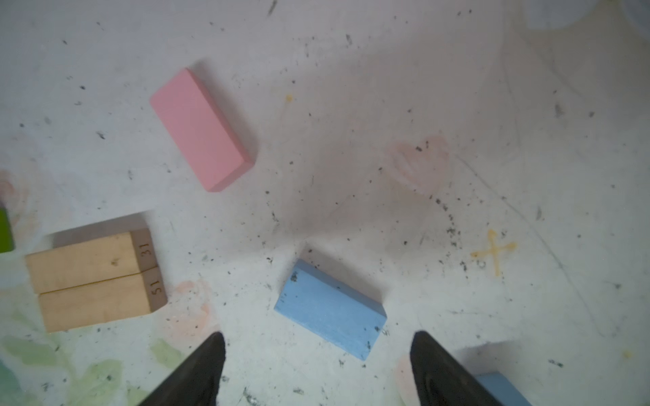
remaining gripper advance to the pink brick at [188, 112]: 0.079 m.
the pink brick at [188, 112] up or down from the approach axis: Up.
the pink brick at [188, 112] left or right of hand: Left.
